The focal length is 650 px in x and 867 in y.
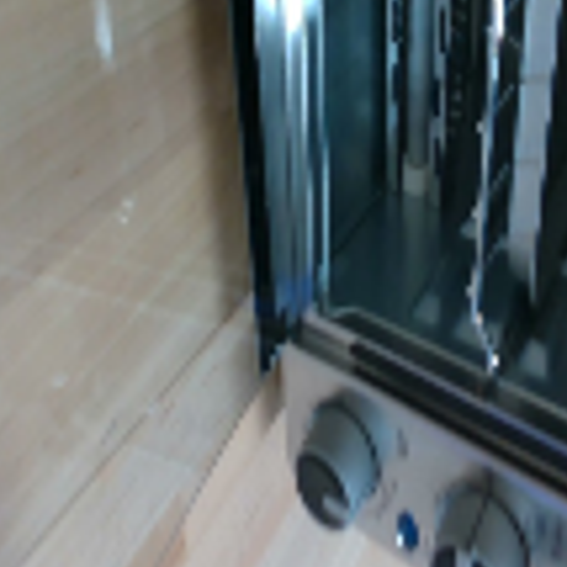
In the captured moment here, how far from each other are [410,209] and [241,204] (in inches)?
4.06

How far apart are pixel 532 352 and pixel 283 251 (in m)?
0.105

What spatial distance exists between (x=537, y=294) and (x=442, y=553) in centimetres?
8.8

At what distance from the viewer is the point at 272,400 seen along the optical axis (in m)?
0.340

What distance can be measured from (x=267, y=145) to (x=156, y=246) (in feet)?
0.173

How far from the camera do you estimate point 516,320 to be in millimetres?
270

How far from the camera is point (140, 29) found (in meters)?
0.209

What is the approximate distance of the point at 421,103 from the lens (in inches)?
12.87

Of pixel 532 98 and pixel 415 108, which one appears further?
pixel 415 108

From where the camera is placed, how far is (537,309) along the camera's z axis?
0.270 meters

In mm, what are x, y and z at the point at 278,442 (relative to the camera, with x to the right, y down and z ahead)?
(-3, 64, 353)

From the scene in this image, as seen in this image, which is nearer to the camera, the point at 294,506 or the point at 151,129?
the point at 151,129

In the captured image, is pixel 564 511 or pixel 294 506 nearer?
pixel 564 511

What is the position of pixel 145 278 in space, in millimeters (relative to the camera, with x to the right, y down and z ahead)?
(-49, -1, 234)

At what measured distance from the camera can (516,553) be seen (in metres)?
0.238

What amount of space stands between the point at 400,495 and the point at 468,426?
4.2 centimetres

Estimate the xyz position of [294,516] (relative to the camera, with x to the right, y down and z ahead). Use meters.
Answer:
(0.006, 0.102, 0.386)

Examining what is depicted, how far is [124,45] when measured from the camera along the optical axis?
0.205 meters

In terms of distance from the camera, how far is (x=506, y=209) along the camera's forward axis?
0.254 meters

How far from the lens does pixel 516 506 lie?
0.242 metres

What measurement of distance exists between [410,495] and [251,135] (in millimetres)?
128
